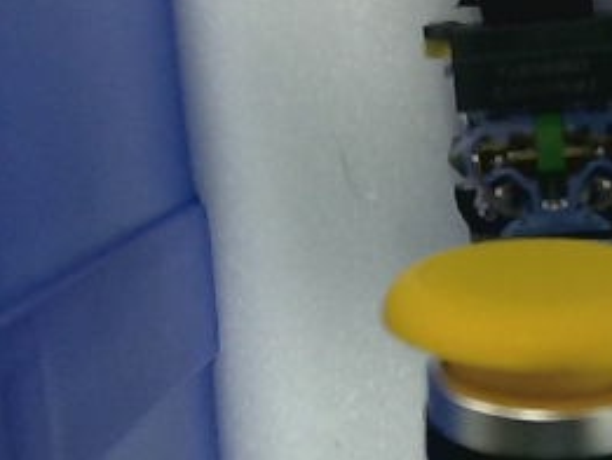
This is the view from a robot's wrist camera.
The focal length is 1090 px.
> Tell me the distance from the camera to the spot at (388, 409). (Unit: cm)
23.4 centimeters.
> Estimate the real-world distance between the spot at (359, 62) and the spot at (388, 409). (Unit: cm)
7.4 centimeters.
> The spot at (209, 397) — depth? (Unit: cm)
23.4 centimeters.
> The spot at (296, 329) is how far from the camera? (Unit: cm)
23.4 centimeters.
> Estimate the distance from the camera to the spot at (195, 78). (Unit: cm)
22.8 centimeters.
> Please tell me the depth of the spot at (205, 425) as seen from the camera. (Unit: cm)
23.2 centimeters.
> What's the spatial distance between the spot at (205, 425) and the spot at (592, 301)? (Unit: cm)
11.6 centimeters.
> How far does the camera sit from the spot at (359, 62)? (Unit: cm)
22.2 centimeters.
